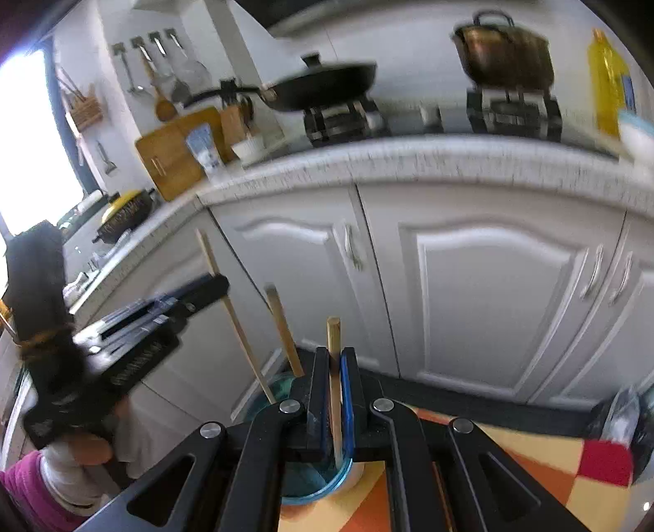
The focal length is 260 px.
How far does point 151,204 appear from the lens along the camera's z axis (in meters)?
0.789

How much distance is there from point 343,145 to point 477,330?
0.448 meters

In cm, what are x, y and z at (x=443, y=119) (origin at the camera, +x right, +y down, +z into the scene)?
(22.5, -29.3, 40.4)

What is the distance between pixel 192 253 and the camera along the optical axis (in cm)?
62.2

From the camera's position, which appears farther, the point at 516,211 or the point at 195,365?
the point at 195,365

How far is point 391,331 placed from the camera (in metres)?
0.619

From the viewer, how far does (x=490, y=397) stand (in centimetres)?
58.2

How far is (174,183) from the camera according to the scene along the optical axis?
2.512 feet

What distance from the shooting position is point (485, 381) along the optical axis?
0.557 meters

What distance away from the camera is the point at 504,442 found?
0.646ft

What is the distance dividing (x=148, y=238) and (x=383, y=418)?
0.622 m

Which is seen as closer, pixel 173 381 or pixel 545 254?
pixel 545 254

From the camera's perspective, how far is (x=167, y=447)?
0.527 meters

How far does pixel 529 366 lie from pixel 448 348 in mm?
226

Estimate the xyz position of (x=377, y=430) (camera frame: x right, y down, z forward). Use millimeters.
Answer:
(16, 50, 66)

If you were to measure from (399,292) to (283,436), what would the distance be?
480 mm

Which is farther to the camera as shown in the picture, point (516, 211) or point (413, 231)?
point (413, 231)
